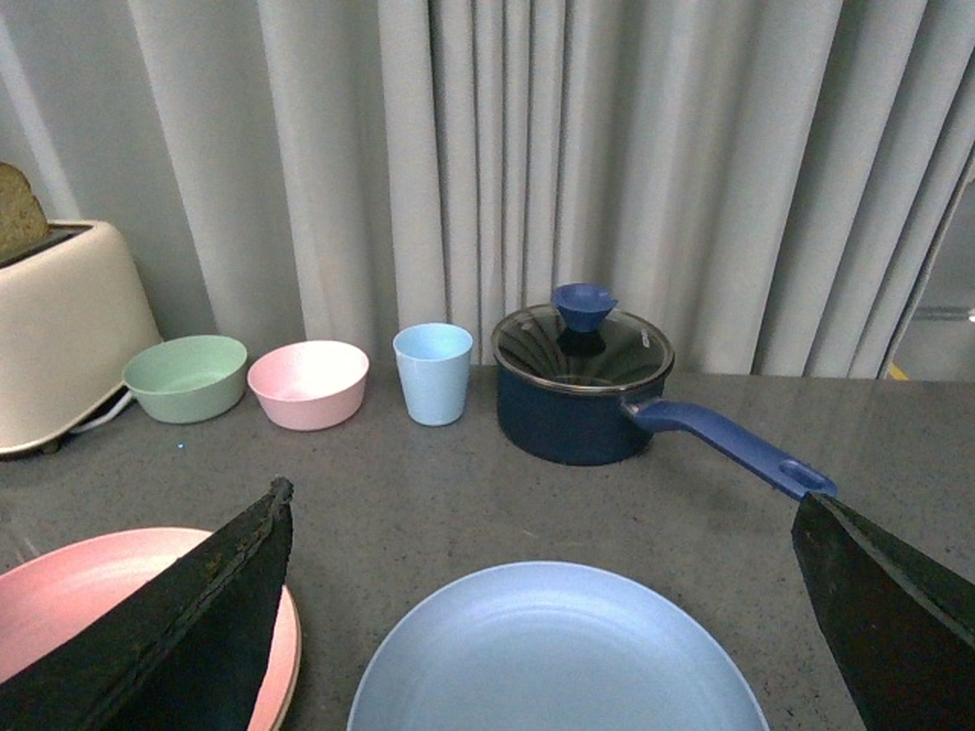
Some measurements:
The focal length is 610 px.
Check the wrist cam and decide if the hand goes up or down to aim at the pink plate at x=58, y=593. Down, in its own frame.
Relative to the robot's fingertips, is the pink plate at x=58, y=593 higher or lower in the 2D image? The pink plate at x=58, y=593 is lower in the 2D image.
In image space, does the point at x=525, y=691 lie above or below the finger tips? In the image, the point at x=525, y=691 is below the finger tips.
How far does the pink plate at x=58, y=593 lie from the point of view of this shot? 15.8 inches, roughly.
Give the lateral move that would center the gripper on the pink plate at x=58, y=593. Should be 11.7 inches left.
